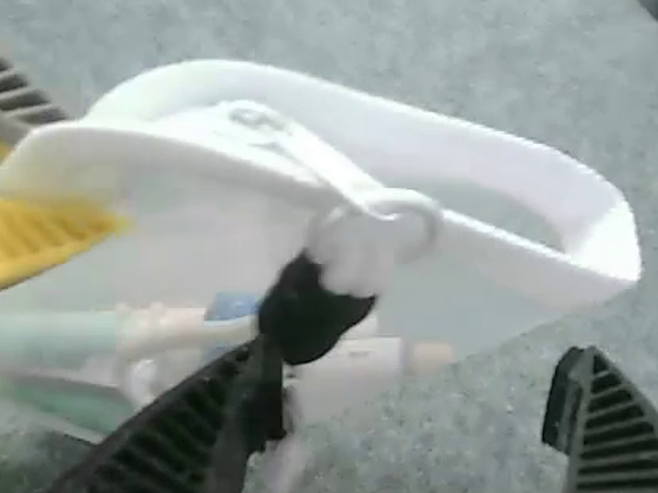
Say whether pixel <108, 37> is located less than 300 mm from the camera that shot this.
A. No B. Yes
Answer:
A
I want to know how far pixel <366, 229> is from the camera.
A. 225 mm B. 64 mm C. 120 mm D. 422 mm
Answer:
C
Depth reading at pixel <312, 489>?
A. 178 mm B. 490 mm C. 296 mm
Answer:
C
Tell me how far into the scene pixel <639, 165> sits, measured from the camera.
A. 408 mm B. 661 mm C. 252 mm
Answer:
A
